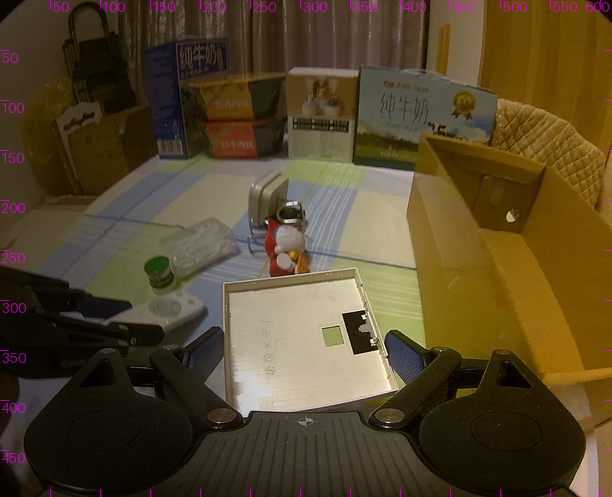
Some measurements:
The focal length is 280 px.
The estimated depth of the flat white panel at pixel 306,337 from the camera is 14.4 centimetres.
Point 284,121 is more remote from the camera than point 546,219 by 22.8 centimetres.
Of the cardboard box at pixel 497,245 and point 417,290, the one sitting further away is the cardboard box at pixel 497,245.
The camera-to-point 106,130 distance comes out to 91.2 centimetres.
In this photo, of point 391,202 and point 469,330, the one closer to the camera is point 469,330.
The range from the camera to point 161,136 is 55.6 centimetres.
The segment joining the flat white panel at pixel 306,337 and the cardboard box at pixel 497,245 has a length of 35.7 centimetres.
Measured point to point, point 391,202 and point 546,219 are 25.1 centimetres apart.
